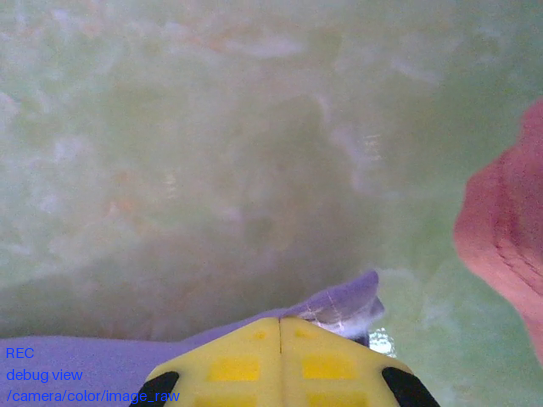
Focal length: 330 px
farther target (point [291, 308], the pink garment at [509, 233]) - point [291, 308]
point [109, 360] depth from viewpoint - 6 inches
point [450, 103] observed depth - 5 inches
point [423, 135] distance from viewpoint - 5 inches
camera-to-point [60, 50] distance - 5 inches
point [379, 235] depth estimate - 5 inches
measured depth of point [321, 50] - 5 inches
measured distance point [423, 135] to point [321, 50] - 2 inches
